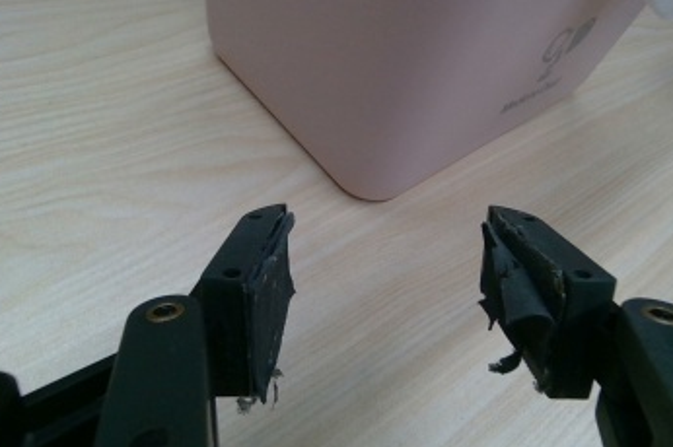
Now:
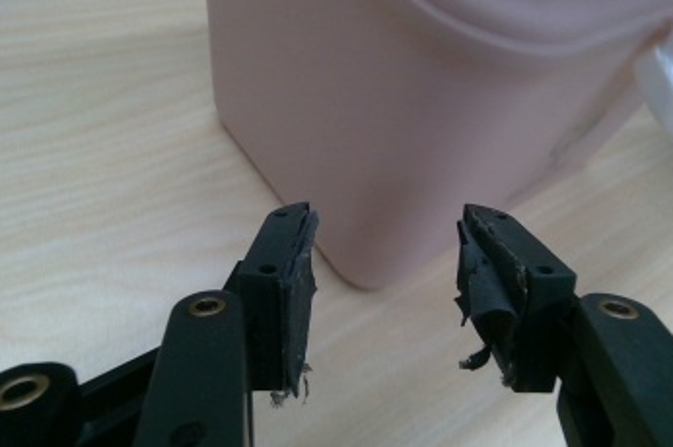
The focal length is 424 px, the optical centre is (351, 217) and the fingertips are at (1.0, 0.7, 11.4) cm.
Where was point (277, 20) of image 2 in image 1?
out of view
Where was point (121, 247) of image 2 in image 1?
[125, 166]
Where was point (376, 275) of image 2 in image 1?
[378, 189]
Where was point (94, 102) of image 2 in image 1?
[88, 36]
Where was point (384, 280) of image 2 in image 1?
[386, 194]
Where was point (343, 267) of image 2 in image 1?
[344, 182]
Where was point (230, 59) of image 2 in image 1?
out of view
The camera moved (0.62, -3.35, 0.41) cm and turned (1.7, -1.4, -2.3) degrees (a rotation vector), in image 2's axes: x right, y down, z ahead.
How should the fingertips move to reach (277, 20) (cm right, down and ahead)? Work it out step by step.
Match in image 1: out of view, so can't triangulate
Estimated depth: about 14.8 cm
Right of the camera = (x - centre x) * depth / focal length = (277 - 351) * 14.8 / 424 = -2.6 cm
Down from the camera = (y - centre y) * depth / focal length = (20 - 217) * 14.8 / 424 = -6.9 cm
From the fingertips = (right, down, depth) - fingertips = (-2.6, -6.9, 14.8) - (1.0, 0.7, 11.4) = (-3.6, -7.6, 3.4) cm
Is that point where the fingertips would close? no
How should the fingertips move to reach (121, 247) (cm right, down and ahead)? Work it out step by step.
Match in image 1: (125, 166)
Lens distortion: small
Corrected for the turn = (125, 166) rotated by (-1.7, 1.4, 2.3) degrees = (141, 171)
Shift in y = 171 - 247 = -76 px
Pixels from centre = 171 - 217 = -46 px
Depth = (focal length * move down - pixels from centre * move ahead) / shift = (424 * (-3.35) - (-46) * 0.41) / (-76) = (-1420.4 - (-18.86)) / (-76) = -1401.54 / (-76) = 18.4 cm
Right of the camera = (x - centre x) * depth / focal length = (121 - 351) * 18.4 / 424 = -10.0 cm
Down from the camera = (y - centre y) * depth / focal length = (247 - 217) * 18.4 / 424 = 1.3 cm
From the fingertips = (right, down, depth) - fingertips = (-10.0, 1.3, 18.4) - (1.0, 0.7, 11.4) = (-11.0, 0.6, 7.0) cm
Is that point where the fingertips would close? no
